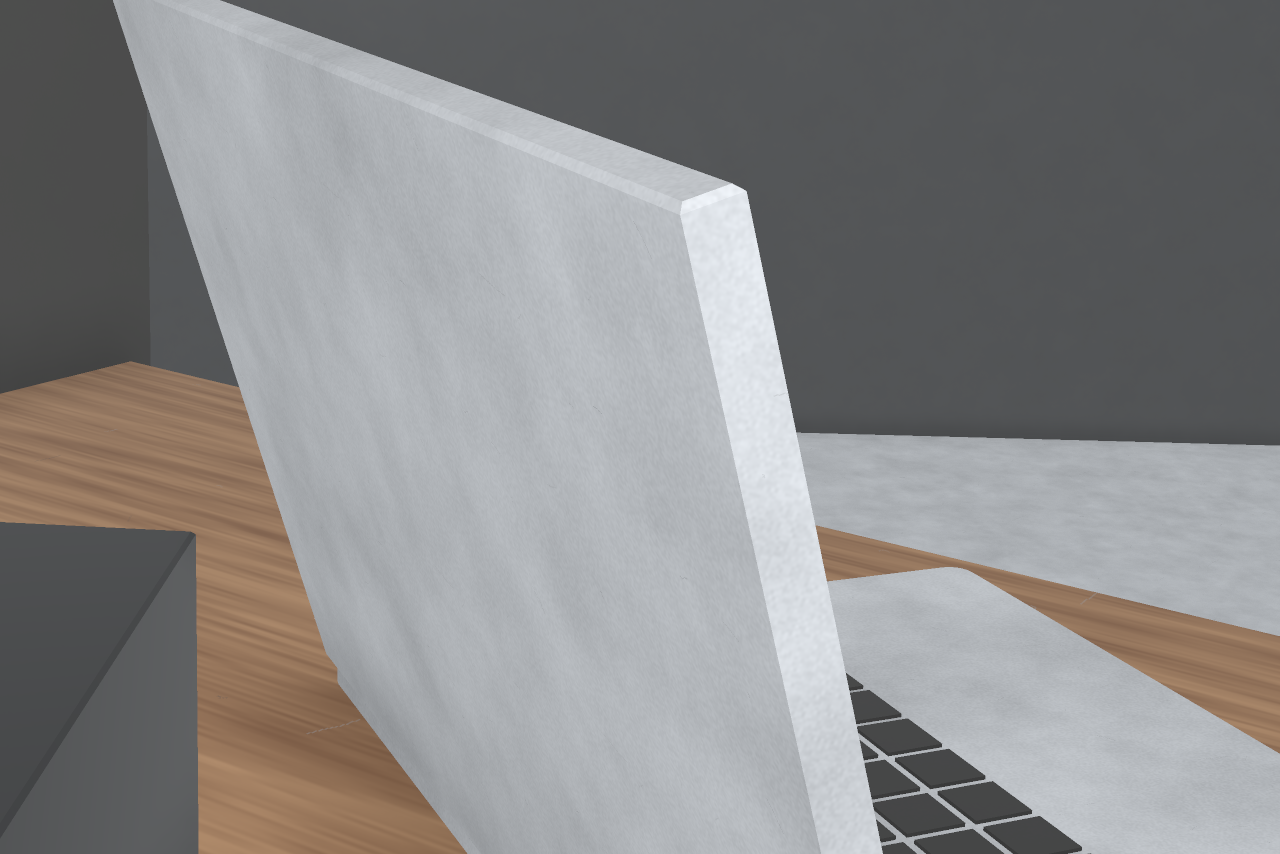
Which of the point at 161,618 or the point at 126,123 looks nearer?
the point at 161,618

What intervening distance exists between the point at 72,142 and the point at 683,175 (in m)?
0.647

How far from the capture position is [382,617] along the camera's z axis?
44.4cm

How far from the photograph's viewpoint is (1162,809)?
18.50 inches

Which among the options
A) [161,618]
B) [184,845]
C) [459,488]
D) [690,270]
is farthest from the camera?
[184,845]

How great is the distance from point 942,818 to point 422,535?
156 millimetres

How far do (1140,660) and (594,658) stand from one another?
337 mm

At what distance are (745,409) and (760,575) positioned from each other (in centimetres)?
2.0

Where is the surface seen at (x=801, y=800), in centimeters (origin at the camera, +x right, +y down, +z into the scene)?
(1.9, 4.5, 23.5)

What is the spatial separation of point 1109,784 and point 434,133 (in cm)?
28.5

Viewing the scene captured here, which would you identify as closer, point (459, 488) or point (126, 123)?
point (459, 488)

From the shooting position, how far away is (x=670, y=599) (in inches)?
9.92

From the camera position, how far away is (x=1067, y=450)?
3178mm

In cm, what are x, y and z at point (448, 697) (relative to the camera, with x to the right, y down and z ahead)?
(-4.0, 5.6, 40.8)

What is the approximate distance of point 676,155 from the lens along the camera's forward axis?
3046 mm

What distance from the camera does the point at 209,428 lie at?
76.9cm

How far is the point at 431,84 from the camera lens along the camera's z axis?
0.282 m

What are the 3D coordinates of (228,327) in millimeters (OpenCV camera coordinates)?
(-103, -25, 492)

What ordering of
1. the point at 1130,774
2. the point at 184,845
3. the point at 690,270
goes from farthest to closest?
1. the point at 1130,774
2. the point at 184,845
3. the point at 690,270

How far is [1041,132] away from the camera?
308.8 centimetres

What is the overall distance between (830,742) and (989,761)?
0.271 metres

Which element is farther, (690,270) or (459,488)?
(459,488)

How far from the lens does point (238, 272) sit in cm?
45.1
